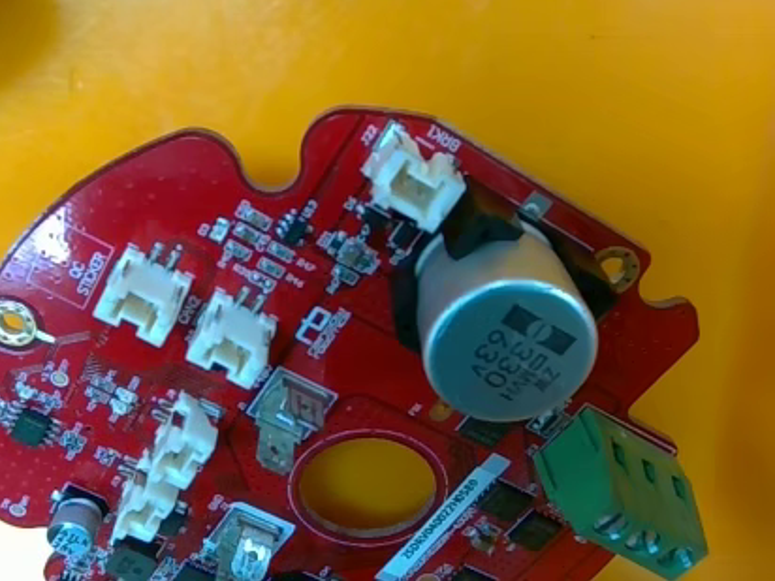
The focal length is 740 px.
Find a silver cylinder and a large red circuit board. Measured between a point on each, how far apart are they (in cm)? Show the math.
Silver cylinder: at (510, 329), depth ≈ 7.4 cm
Large red circuit board: at (200, 194), depth ≈ 8.4 cm
Offset in the image plane ≈ 3.6 cm
Depth offset = 8.4 − 7.4 = 1.0 cm
Distance = √(offset in the image plane² + depth offset²) = √(3.6² + 1.0²) = 3.7 cm
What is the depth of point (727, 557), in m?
0.112
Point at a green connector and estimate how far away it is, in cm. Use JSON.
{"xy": [606, 484], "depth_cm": 8.7}
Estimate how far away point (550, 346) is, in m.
0.075
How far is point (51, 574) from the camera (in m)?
0.111
